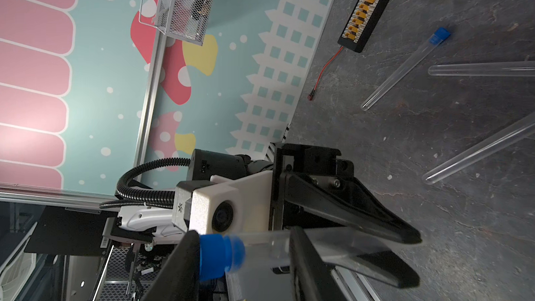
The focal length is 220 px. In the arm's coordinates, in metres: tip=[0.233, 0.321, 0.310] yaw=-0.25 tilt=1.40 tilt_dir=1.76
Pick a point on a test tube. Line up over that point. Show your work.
Test tube: pixel (442, 33)
Where the gripper would land: (244, 247)
Gap right in the image ≈ 0.032 m
Gap up in the image ≈ 0.264 m
Image right, in the arm's axes = (cos(yaw), sin(yaw)) = (cos(-0.25), sin(-0.25)) = (0.969, -0.247)
Image up, in the arm's axes = (-sin(yaw), cos(yaw)) = (0.247, 0.969)
Move = gap right × image right + gap up × image up = 0.032 × (0.969, -0.247) + 0.264 × (0.247, 0.969) = (0.096, 0.248) m
New position = tip + move = (0.233, 0.321) + (0.096, 0.248) = (0.329, 0.569) m
Distance to move = √(0.096² + 0.248²) = 0.266 m
Lined up before the move (within 0.02 m)? 0.266 ≥ 0.02, so no
